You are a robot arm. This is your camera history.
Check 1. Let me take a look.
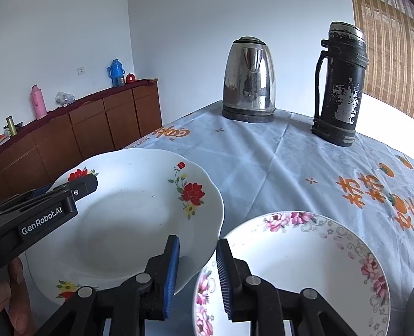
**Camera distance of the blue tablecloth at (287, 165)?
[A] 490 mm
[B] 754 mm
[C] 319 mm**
C

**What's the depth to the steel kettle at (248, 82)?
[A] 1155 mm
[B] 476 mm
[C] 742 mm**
B

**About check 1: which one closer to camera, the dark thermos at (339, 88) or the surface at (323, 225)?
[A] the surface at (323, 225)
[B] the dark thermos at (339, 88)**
A

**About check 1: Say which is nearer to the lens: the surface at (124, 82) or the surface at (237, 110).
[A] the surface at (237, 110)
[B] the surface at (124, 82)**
A

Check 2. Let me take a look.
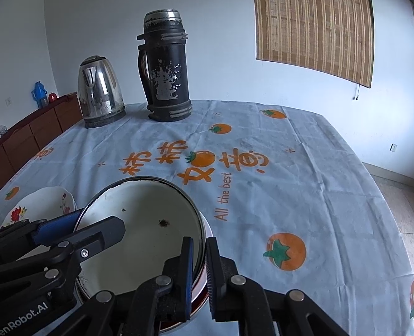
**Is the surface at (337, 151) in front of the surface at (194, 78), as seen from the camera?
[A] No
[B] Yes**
B

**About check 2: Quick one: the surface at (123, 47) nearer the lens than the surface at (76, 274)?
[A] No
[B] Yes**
A

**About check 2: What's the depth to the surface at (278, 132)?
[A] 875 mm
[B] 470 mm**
B

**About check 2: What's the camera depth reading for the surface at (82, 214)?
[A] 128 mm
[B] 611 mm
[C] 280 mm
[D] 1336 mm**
A

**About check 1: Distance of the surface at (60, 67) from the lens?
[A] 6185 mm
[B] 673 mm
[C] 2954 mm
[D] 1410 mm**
D

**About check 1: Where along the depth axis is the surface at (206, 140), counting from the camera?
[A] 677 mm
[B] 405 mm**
B

